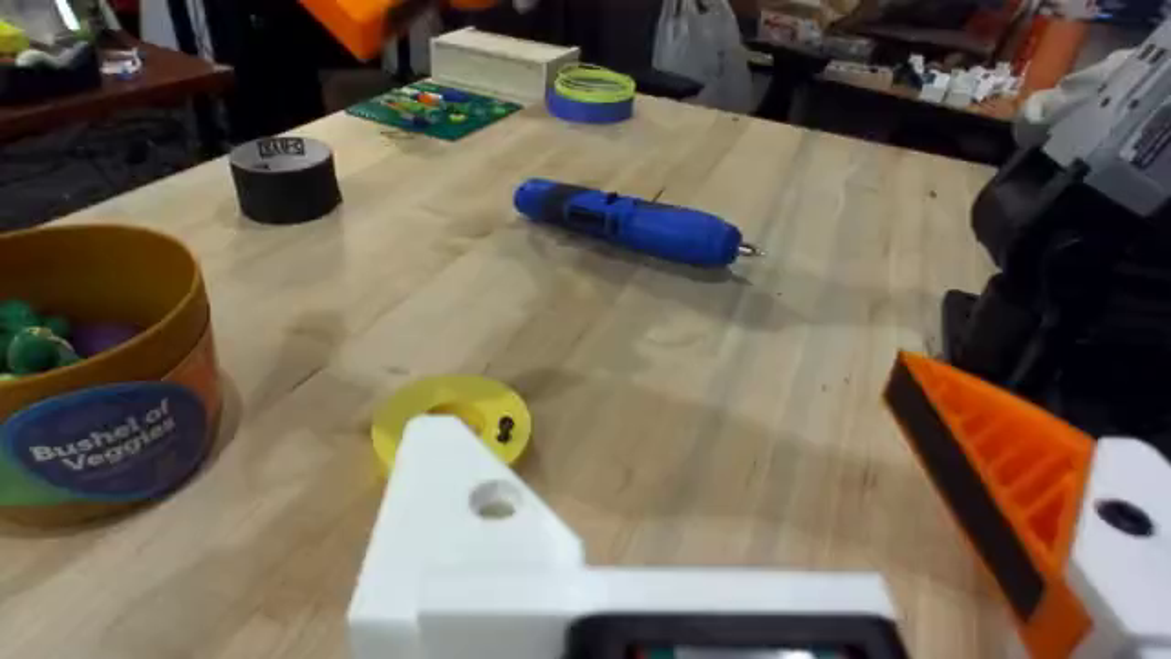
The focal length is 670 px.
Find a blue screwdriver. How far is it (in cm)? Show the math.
Location: (630, 218)
Opposite edges: (513, 200), (746, 248)
Span in pixels = sqrt((746 - 513)^2 + (248 - 200)^2) = 238 px
Actual span: about 21.0 cm
Depth = focal length * actual span / span in pixels = 670 * 21.0 / 238 = 59.1 cm
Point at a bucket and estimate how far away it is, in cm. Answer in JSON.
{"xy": [101, 383], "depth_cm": 27.6}
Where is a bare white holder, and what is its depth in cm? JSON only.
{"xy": [480, 531], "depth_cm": 12.3}
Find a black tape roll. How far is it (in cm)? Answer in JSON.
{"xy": [284, 180], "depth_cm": 56.1}
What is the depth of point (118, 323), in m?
0.38
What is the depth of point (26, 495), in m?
0.29
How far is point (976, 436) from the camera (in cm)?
16.9
